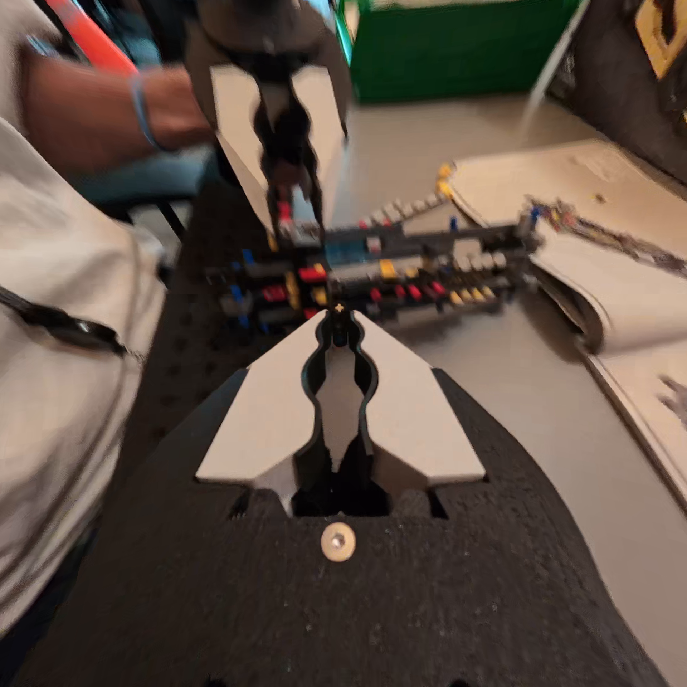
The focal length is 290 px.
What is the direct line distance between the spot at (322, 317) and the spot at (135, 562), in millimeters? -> Roughly 93 mm in a straight line.
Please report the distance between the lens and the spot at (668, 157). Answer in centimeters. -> Estimated at 31.8 cm.
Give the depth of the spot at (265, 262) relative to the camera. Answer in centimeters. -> Estimated at 16.9 cm.
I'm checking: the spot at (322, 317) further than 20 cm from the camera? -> no
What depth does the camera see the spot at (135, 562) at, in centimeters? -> I'd estimate 5.0 cm.
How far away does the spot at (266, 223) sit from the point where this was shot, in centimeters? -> About 16.2 cm.
